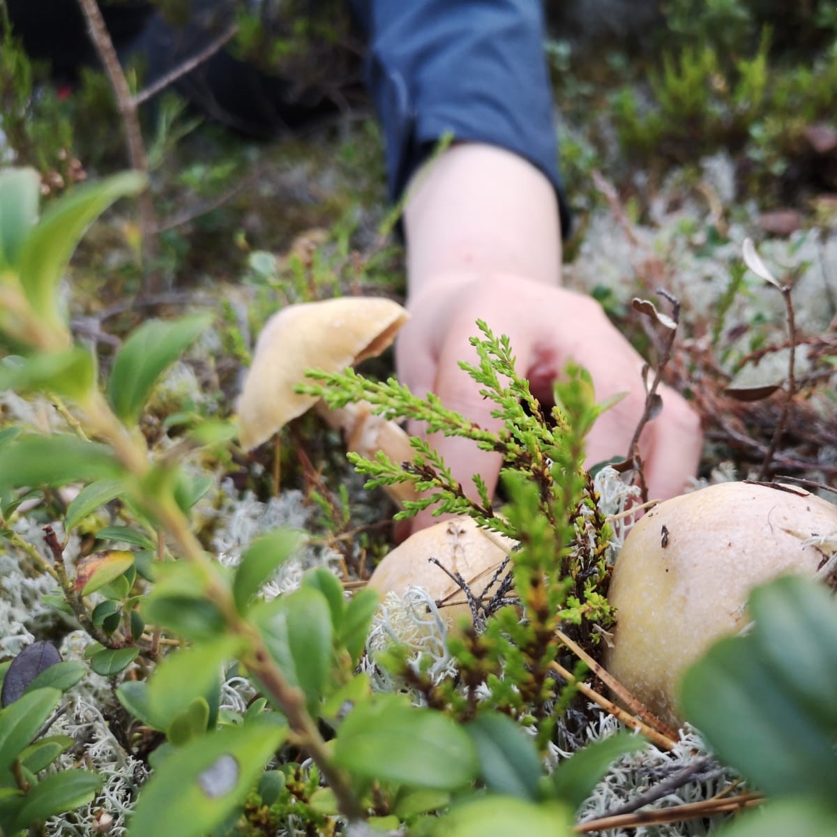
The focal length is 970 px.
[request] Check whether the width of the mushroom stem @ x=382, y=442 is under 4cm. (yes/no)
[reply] yes
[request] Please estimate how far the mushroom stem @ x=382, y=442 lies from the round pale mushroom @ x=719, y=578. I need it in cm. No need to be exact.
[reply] Best guess: 15cm.
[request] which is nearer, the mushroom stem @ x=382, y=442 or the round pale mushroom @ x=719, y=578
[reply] Should be the round pale mushroom.
